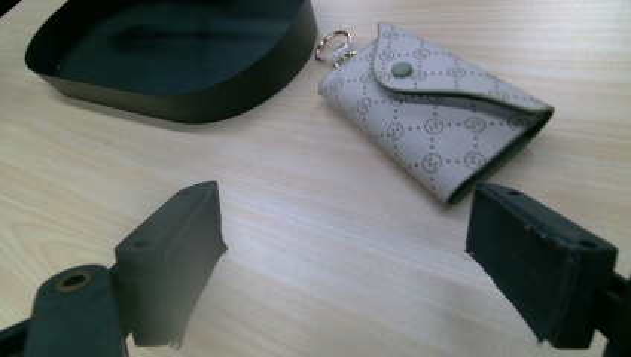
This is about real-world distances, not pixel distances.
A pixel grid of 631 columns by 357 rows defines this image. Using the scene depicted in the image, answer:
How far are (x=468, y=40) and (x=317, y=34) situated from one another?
106 millimetres

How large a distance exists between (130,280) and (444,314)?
4.58 inches

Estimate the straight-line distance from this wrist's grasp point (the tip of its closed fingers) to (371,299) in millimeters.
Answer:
56

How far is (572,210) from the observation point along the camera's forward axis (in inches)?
5.46

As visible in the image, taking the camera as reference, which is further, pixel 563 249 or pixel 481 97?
pixel 481 97

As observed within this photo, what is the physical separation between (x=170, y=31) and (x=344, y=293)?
291 millimetres

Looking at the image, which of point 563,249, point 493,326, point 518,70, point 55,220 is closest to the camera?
point 563,249

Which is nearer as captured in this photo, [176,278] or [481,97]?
[176,278]

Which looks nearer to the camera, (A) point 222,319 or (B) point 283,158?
(A) point 222,319

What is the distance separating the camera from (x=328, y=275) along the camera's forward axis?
151mm

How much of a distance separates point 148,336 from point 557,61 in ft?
0.741

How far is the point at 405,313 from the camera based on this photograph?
134 mm

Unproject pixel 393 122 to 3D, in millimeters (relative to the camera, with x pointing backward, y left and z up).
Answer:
(-160, -39, 27)

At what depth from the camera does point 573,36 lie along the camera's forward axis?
0.605 feet

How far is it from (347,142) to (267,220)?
64 mm

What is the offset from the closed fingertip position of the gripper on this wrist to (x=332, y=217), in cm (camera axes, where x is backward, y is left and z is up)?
(-5.3, 0.0, -1.4)

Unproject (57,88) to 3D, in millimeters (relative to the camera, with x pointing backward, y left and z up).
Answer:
(-288, 231, 81)

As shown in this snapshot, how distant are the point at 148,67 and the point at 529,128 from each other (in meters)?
0.291

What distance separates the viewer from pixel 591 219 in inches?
5.31

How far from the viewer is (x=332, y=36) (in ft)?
0.764

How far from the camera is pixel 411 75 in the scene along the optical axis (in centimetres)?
16.4

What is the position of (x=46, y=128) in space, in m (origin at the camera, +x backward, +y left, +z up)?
(-0.279, 0.233, 0.043)

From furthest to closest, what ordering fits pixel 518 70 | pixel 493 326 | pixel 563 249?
pixel 518 70 > pixel 493 326 > pixel 563 249

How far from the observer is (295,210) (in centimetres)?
17.3

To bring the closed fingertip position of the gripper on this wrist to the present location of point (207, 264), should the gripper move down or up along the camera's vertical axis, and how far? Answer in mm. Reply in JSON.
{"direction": "down", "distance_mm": 17}

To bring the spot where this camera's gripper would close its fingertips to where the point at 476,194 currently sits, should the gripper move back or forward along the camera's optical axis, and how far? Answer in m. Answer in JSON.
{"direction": "back", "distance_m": 0.021}

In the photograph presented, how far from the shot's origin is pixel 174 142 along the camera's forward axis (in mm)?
226
